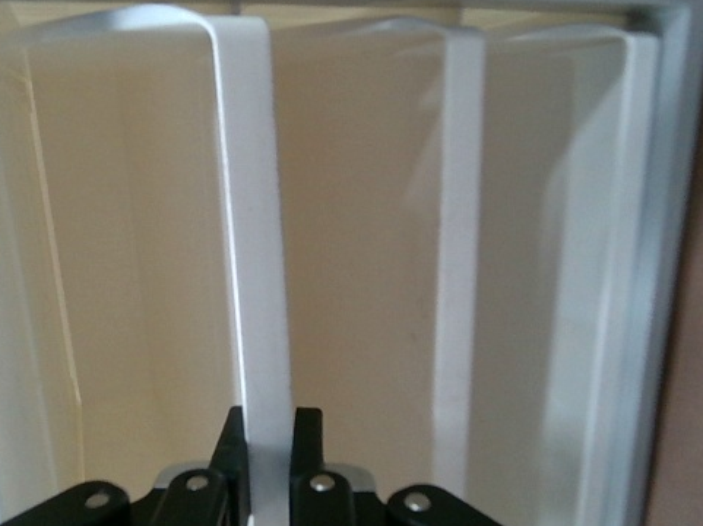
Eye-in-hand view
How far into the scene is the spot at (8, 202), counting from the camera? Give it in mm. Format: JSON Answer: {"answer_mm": 151}
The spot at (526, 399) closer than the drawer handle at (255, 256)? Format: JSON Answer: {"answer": false}
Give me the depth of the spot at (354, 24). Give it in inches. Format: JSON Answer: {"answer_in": 5.5}
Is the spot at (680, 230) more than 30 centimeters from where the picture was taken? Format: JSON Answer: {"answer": false}
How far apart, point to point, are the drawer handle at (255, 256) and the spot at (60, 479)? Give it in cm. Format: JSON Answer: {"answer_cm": 11.6}
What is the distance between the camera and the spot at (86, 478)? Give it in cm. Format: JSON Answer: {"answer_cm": 28.1}
